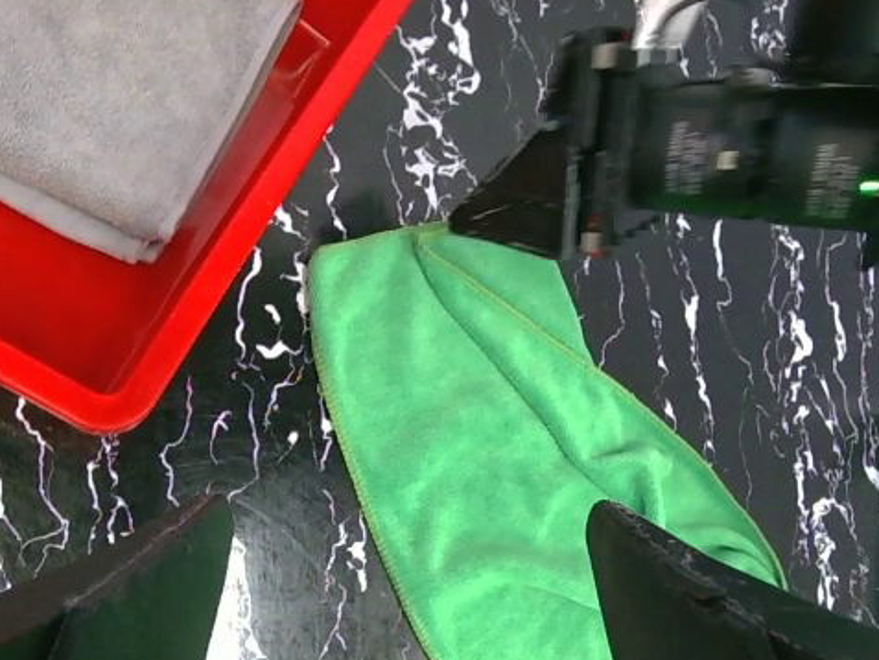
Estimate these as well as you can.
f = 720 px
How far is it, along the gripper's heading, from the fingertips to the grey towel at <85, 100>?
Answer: 248 mm
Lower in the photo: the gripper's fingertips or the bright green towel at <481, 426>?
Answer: the gripper's fingertips
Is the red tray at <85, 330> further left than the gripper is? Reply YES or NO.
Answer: YES
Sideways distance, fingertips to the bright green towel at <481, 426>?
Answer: 39 mm to the right
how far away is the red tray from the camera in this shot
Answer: 341 mm
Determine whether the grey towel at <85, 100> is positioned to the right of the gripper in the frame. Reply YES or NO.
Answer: NO
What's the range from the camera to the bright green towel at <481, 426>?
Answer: 433 mm
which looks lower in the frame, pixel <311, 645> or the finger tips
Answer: pixel <311, 645>
